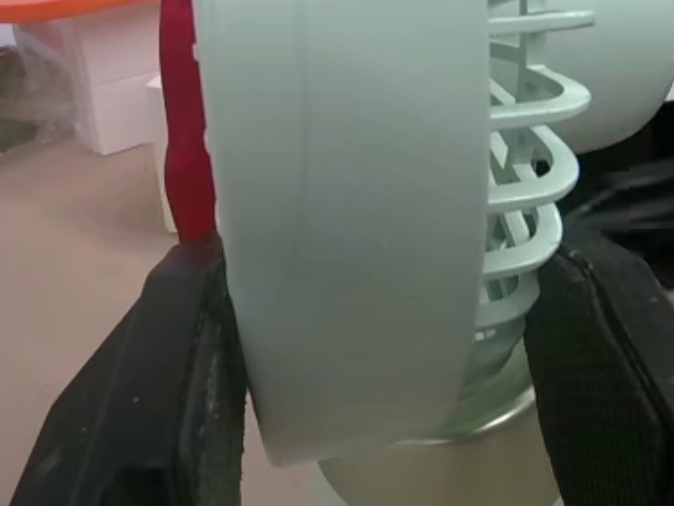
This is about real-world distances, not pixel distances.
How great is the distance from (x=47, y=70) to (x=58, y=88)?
1.3 cm

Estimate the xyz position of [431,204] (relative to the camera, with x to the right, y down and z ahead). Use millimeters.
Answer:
(9, -4, 63)

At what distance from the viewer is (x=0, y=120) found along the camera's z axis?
43.0cm

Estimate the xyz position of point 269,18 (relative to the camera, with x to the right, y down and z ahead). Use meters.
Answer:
(-0.006, -0.019, 0.057)

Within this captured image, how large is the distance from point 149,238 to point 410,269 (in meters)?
0.331

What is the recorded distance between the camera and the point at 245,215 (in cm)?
6.3

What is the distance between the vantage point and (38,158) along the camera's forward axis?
1.512ft

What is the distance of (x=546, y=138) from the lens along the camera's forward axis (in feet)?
0.258

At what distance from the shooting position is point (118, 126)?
1.459ft

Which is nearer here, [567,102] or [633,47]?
[567,102]

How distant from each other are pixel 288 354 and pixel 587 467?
33 millimetres

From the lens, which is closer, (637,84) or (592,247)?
(592,247)

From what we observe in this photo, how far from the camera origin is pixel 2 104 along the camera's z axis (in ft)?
1.400

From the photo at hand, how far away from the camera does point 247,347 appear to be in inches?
2.88

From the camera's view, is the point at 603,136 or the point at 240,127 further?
the point at 603,136

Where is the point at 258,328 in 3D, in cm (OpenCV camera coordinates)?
(-0.8, 0.7, 7.1)

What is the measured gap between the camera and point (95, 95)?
0.424 metres

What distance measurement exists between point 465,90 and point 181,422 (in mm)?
37

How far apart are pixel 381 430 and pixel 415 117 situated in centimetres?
4.2

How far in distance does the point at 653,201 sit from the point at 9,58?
0.400 m

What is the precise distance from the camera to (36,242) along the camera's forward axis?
38.1 cm
